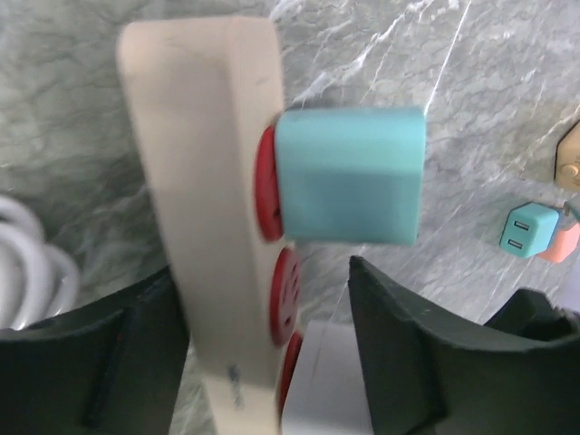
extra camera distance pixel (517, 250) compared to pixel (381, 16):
152mm
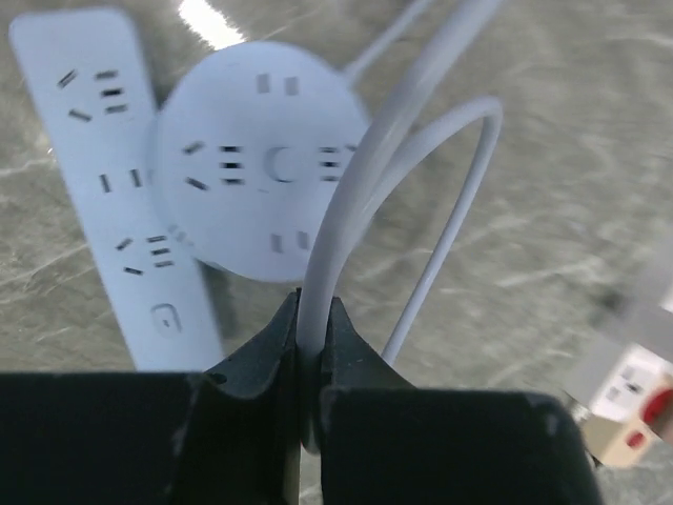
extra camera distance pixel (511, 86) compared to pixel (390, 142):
141mm
